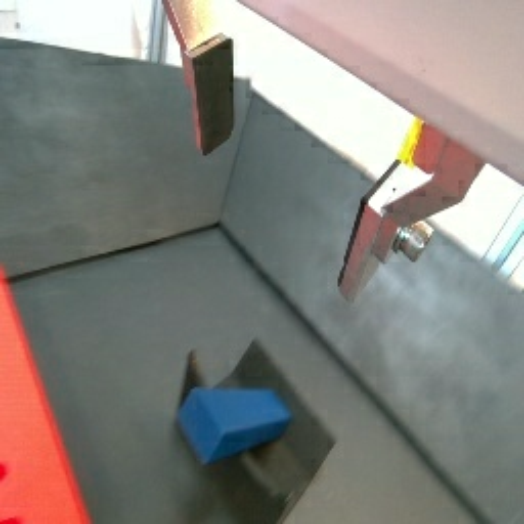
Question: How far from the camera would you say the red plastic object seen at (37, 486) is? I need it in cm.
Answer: Roughly 20.5cm.

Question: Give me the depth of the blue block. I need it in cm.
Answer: Roughly 20.5cm.

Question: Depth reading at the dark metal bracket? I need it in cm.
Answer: Roughly 24.0cm.

